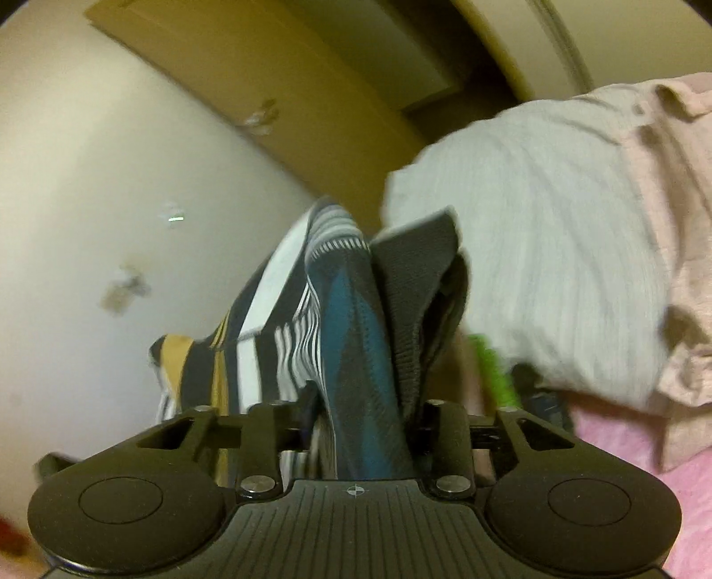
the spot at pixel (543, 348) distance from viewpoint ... 0.34 meters
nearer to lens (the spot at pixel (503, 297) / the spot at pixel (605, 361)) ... the spot at pixel (605, 361)
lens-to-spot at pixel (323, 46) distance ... 1.35 meters
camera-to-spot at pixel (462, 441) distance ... 0.07 meters
